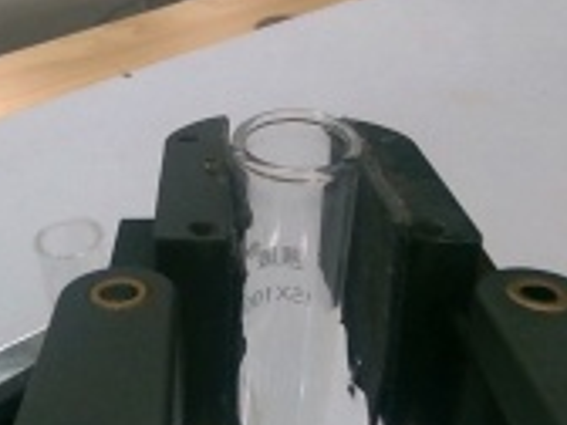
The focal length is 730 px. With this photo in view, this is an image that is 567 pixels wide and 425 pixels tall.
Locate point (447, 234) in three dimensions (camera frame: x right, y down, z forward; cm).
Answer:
(1.7, 0.2, 8.2)

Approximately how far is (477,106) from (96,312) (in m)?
0.391

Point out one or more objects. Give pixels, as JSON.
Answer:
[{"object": "glass test tube", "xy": [281, 274]}]

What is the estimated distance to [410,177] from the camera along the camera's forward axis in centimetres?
9.4

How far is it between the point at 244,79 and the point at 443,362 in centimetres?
37.0

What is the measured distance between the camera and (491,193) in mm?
369

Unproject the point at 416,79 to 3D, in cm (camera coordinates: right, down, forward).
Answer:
(8.0, -8.2, 45.3)

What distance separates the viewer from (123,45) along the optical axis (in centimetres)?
50.0

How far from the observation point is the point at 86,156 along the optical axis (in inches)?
14.46

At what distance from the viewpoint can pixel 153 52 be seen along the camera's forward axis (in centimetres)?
49.3

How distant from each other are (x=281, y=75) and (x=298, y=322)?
1.187 feet

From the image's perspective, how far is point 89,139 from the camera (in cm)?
37.8

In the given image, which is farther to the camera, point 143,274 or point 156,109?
point 156,109

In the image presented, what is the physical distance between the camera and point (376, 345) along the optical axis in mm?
87

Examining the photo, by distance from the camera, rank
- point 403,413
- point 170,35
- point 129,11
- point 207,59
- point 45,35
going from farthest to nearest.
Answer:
point 129,11 → point 45,35 → point 170,35 → point 207,59 → point 403,413

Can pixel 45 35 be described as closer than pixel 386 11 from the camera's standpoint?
No

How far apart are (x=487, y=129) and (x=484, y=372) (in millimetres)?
357

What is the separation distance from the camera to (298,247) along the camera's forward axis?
94mm
